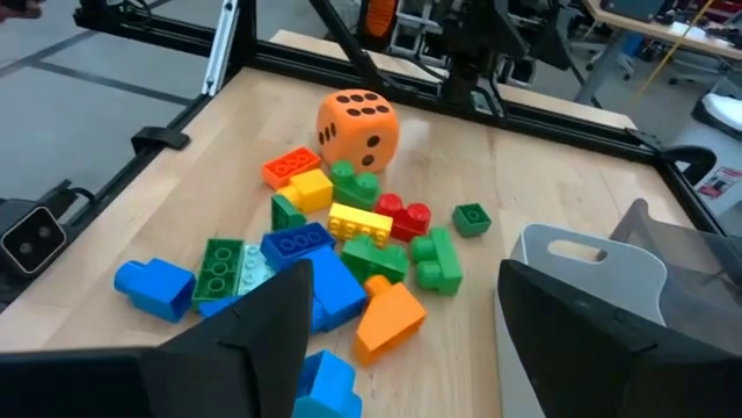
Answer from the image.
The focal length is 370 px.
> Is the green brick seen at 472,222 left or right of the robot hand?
Easy: right.
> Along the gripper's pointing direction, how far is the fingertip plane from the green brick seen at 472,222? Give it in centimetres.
It's 29.9 cm.
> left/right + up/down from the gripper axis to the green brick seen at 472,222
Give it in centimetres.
Shift 10.2 cm right and 10.6 cm down.
